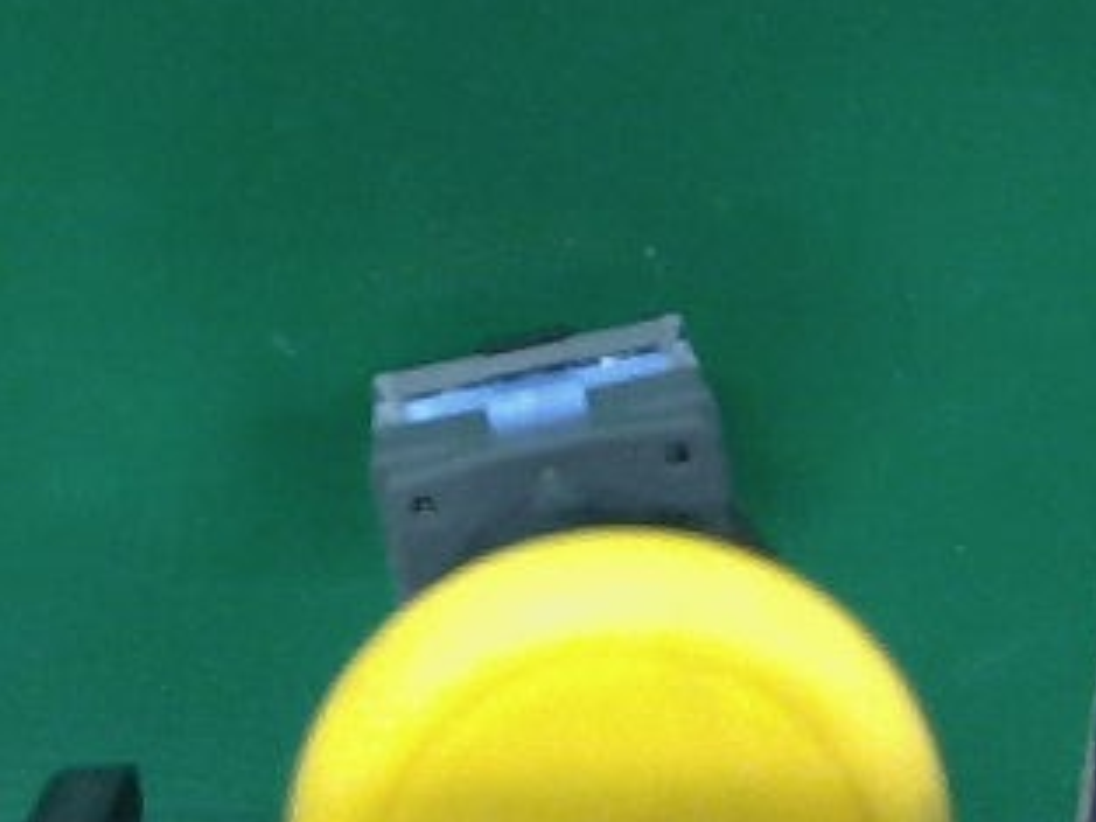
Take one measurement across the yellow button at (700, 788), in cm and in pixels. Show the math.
Real size ≈ 5.0 cm
Edges: (295, 788), (943, 788)
Apparent size = 943 − 295 = 648 px
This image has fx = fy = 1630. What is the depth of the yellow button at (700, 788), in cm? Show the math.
Distance from the camera = focal length × real size / apparent size = 1630 × 5.0 / 648 = 12.6 cm
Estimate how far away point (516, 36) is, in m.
0.160
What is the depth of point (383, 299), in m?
0.163
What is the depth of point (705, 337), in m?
0.166
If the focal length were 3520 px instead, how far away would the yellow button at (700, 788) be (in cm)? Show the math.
Distance from the camera = focal length × real size / apparent size = 3520 × 5.0 / 648 = 27.2 cm
